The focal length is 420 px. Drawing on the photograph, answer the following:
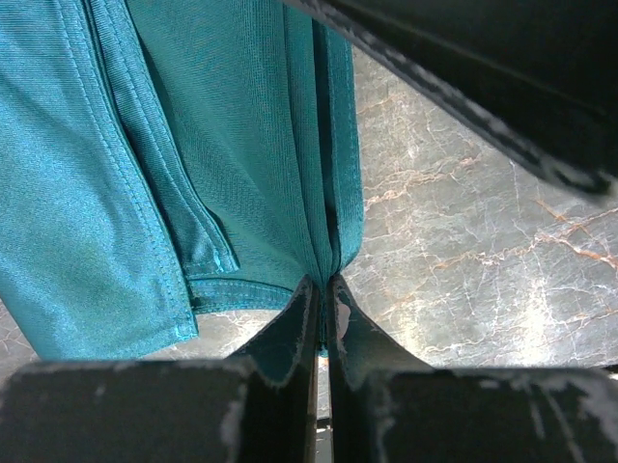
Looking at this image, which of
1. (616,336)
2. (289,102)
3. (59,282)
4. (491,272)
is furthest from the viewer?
(616,336)

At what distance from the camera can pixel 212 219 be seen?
0.178 m

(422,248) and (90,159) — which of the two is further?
(422,248)

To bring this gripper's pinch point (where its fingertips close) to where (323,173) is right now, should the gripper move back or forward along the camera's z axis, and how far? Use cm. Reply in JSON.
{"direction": "forward", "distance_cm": 2.2}

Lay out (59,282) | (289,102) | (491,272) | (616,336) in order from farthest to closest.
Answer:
(616,336), (491,272), (59,282), (289,102)

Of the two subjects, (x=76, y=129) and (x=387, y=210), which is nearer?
(x=76, y=129)

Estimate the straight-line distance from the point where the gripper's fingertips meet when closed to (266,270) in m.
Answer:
0.048

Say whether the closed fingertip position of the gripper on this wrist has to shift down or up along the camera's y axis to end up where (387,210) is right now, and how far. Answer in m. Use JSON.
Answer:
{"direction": "up", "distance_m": 0.028}

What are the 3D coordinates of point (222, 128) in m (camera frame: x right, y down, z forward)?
(-0.033, -0.039, 0.162)

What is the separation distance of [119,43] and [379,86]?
95 mm

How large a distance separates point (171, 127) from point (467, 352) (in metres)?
0.188

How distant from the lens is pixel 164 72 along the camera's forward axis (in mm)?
154

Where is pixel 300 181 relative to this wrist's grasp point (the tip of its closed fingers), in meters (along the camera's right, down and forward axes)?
(-0.008, -0.039, 0.017)

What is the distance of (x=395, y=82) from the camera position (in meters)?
0.161

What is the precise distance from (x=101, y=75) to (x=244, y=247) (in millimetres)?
84

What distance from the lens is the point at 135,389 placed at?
33 mm

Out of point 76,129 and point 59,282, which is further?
point 59,282

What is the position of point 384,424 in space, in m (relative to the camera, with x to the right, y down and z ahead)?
(0.006, 0.014, 0.031)

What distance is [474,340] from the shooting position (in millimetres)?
223

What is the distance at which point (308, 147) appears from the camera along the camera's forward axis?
0.539ft

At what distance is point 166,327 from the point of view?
0.195 m

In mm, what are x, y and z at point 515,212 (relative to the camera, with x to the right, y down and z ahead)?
(96, -9, 189)

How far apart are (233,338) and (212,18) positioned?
0.143m

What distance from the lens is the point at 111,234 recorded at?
0.175 meters

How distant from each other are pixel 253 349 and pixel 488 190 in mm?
142

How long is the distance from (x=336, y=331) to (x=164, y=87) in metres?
0.115

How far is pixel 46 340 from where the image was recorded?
0.613 ft
